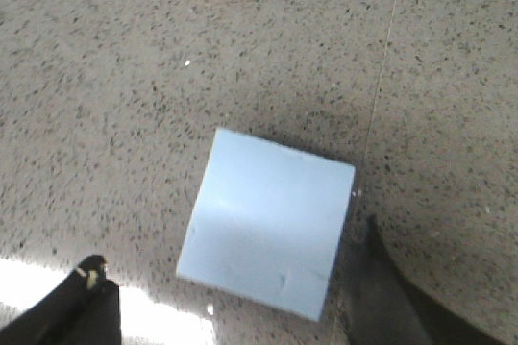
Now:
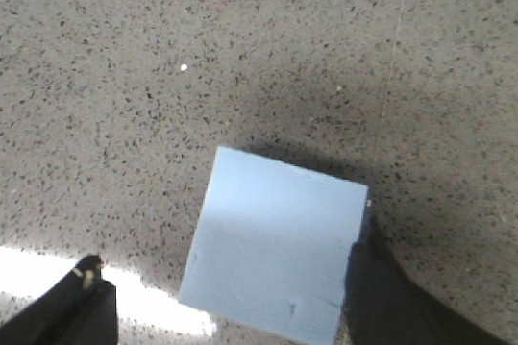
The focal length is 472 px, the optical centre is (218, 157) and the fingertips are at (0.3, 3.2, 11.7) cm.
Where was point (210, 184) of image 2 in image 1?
[209, 164]
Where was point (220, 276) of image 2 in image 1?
[216, 248]
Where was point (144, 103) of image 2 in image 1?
[150, 95]
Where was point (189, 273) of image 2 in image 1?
[188, 245]
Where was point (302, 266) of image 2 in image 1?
[292, 241]
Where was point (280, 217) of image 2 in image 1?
[274, 194]
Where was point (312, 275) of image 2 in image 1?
[302, 249]
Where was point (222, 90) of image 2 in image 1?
[223, 85]
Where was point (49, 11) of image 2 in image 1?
[63, 8]
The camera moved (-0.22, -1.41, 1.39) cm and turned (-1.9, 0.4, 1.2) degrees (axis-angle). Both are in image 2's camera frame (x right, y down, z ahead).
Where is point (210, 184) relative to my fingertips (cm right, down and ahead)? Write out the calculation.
Match in image 1: (209, 164)
Lens distortion: small
Without the rotation = (209, 164) rotated by (1.9, -0.4, -1.2) degrees = (206, 149)
Disparity in y = 149 - 184 = -35 px
Pixels from centre = 149 - 157 = -8 px
Depth = (focal length × move down - pixels from centre × move ahead) / disparity = (472 × (-1.41) - (-8) × 1.39) / (-35) = (-665.52 - (-11.12)) / (-35) = -654.4 / (-35) = 18.7 cm
Right of the camera = (x - centre x) × depth / focal length = (210 - 218) × 18.7 / 472 = -0.3 cm
Down from the camera = (y - centre y) × depth / focal length = (184 - 157) × 18.7 / 472 = 1.1 cm
From the fingertips = (right, down, depth) - fingertips = (-0.3, 1.1, 18.7) - (0.3, 3.2, 11.7) = (-0.6, -2.1, 7.0) cm
Is that point where the fingertips would close? no
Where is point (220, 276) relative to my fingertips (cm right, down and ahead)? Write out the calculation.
Match in image 1: (216, 248)
Lens distortion: small
Without the rotation = (216, 248) rotated by (1.9, -0.4, -1.2) degrees = (214, 232)
Disparity in y = 232 - 276 = -44 px
Pixels from centre = 232 - 157 = 75 px
Depth = (focal length × move down - pixels from centre × move ahead) / disparity = (472 × (-1.41) - 75 × 1.39) / (-44) = (-665.52 - 104.25) / (-44) = -769.77 / (-44) = 17.5 cm
Right of the camera = (x - centre x) × depth / focal length = (220 - 218) × 17.5 / 472 = 0.1 cm
Down from the camera = (y - centre y) × depth / focal length = (276 - 157) × 17.5 / 472 = 4.4 cm
From the fingertips = (right, down, depth) - fingertips = (0.1, 4.4, 17.5) - (0.3, 3.2, 11.7) = (-0.2, 1.2, 5.8) cm
Is that point where the fingertips would close? no
